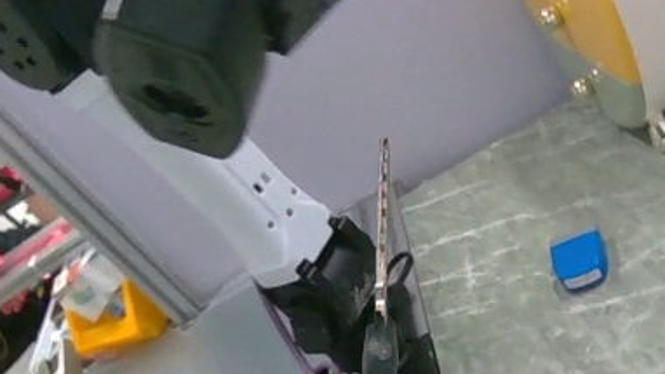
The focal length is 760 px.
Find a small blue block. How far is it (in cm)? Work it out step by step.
Pixel: (577, 254)
Endpoints: (553, 272), (606, 253)
Span in pixels = sqrt((606 - 553)^2 + (272 - 253)^2) = 56 px
True span: about 4.4 cm
Distance from the camera = focal length * true span / span in pixels = 760 * 4.4 / 56 = 59.7 cm
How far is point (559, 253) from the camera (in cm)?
62.9
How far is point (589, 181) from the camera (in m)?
0.71
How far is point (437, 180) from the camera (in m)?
0.86
